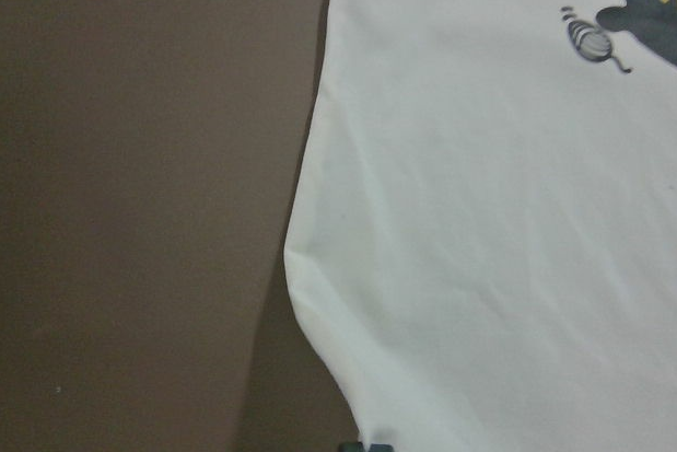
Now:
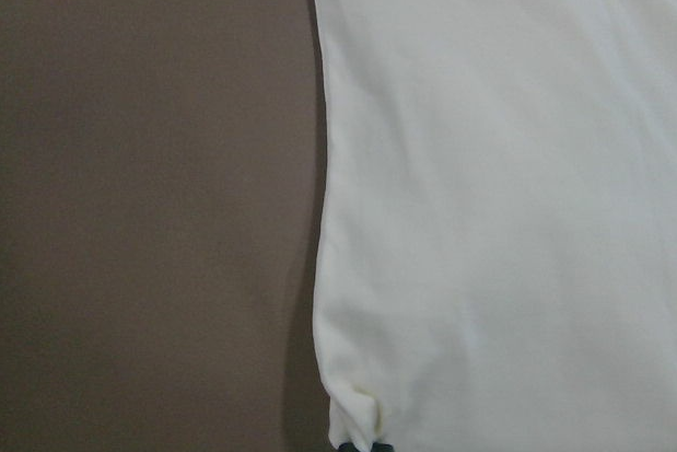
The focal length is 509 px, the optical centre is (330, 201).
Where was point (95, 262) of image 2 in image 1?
[168, 4]
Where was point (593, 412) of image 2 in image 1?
[488, 164]
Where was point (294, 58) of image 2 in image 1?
out of view
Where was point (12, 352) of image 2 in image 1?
[109, 45]
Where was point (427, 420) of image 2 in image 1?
[377, 142]
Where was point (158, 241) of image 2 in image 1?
[211, 0]
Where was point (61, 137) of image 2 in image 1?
out of view
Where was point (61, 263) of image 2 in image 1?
out of view
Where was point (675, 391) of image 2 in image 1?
[546, 165]
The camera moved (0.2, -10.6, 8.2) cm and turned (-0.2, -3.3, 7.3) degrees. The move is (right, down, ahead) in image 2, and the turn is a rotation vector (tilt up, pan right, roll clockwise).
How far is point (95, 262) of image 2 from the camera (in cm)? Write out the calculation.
Match in image 1: (168, 4)
Lens distortion: small
With the camera's turn undone = (168, 4) rotated by (0.2, 3.3, -7.3) degrees = (176, 25)
Shift in y = 25 − 262 = -237 px
Pixels from centre = 25 − 201 = -176 px
Depth = (focal length × move down − pixels from centre × move ahead) / shift = (509 × (-10.6) − (-176) × 8.2) / (-237) = (-5395.4 − (-1443.2)) / (-237) = -3952.2 / (-237) = 16.7 cm
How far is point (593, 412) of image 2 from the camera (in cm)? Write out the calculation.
Match in image 1: (488, 164)
Lens distortion: small
With the camera's turn undone = (488, 164) rotated by (0.2, 3.3, -7.3) degrees = (514, 139)
Shift in y = 139 − 412 = -273 px
Pixels from centre = 139 − 201 = -62 px
Depth = (focal length × move down − pixels from centre × move ahead) / shift = (509 × (-10.6) − (-62) × 8.2) / (-273) = (-5395.4 − (-508.4)) / (-273) = -4887 / (-273) = 17.9 cm
